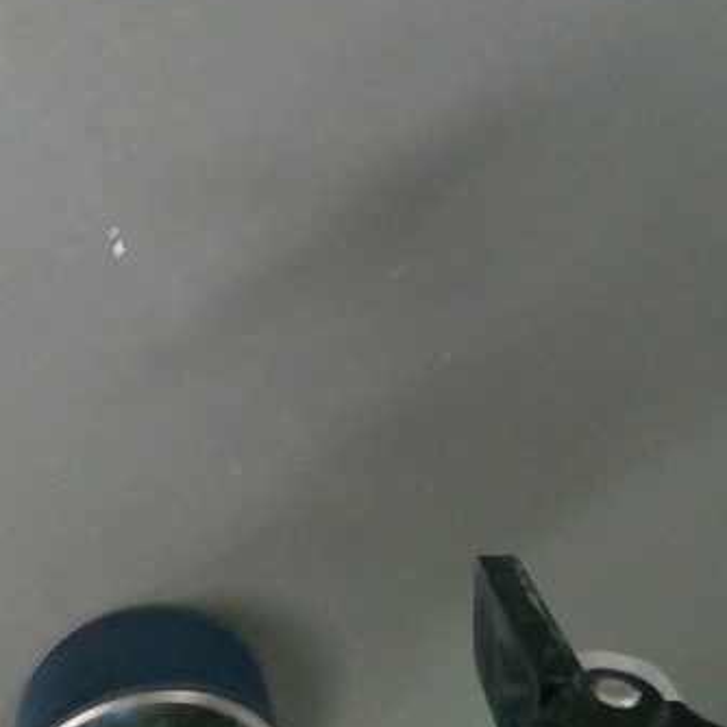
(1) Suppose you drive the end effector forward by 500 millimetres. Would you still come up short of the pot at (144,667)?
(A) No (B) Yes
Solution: (A) No
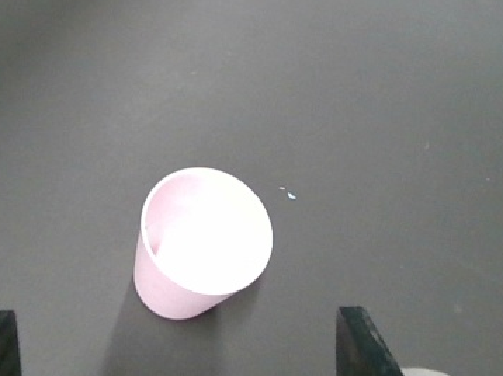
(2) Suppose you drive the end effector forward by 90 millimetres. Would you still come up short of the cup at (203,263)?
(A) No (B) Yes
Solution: (B) Yes
